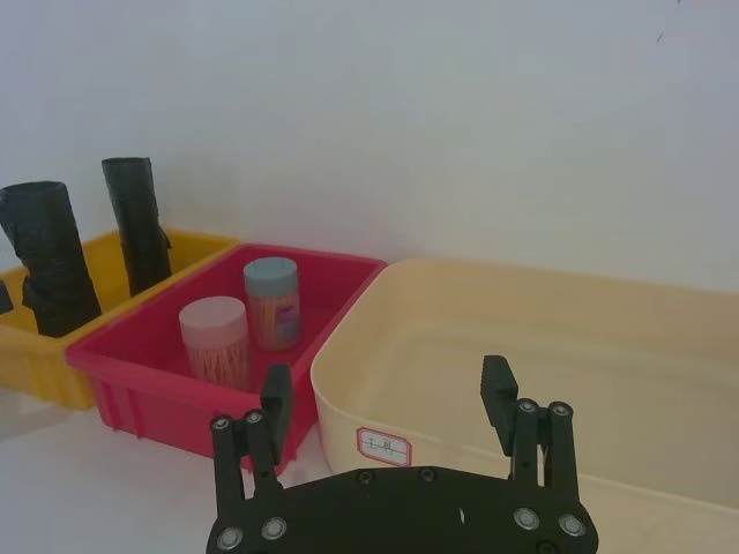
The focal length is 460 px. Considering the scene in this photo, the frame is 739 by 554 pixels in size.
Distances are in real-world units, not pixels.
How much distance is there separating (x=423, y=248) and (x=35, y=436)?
0.376m

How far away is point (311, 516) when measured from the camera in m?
0.107

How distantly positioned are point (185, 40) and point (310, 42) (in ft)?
0.462

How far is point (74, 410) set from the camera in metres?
0.374

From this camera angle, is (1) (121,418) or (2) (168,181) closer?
(1) (121,418)

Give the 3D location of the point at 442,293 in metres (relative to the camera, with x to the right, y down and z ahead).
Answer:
(0.079, 0.017, 0.466)

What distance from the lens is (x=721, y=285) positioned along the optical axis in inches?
15.83

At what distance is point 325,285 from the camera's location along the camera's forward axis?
1.626 feet

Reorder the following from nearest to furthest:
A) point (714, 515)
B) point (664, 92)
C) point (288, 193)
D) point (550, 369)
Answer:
point (714, 515)
point (664, 92)
point (550, 369)
point (288, 193)

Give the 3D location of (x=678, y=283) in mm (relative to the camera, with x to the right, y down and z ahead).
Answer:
(286, 5, 412)

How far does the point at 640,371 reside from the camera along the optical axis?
1.331 ft

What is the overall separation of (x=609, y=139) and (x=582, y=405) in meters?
0.225

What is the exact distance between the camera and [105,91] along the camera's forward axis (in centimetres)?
52.5

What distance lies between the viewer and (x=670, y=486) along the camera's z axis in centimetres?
31.2

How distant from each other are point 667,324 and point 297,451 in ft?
1.119

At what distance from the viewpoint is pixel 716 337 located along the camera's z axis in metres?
0.396

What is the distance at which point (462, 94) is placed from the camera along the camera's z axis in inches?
15.87

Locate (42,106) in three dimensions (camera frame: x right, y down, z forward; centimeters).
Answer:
(-40.7, -21.5, 56.6)

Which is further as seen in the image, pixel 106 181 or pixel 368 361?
pixel 106 181

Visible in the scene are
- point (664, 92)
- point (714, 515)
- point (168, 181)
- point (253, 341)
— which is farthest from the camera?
point (168, 181)

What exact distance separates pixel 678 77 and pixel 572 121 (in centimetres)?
7.9

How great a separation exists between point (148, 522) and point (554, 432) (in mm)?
277

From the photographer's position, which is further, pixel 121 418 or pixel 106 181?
pixel 106 181
